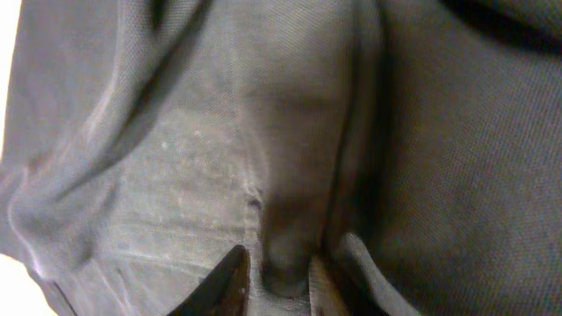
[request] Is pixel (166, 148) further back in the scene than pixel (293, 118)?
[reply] yes
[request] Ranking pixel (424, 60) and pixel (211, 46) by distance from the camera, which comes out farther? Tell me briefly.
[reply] From the camera's viewpoint, the farther of pixel (424, 60) and pixel (211, 46) is pixel (211, 46).
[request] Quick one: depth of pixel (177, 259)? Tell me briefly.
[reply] Along the camera's viewing axis, pixel (177, 259) is 6.0in out.
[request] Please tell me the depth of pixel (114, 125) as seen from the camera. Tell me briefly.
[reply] Seen from the camera, pixel (114, 125) lies at a depth of 5.2in.
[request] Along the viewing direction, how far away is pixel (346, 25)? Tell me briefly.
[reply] The distance from the camera to pixel (346, 25) is 3.6in.
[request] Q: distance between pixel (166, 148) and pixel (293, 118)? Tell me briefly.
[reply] Pixel (166, 148) and pixel (293, 118) sit about 2.7in from each other.
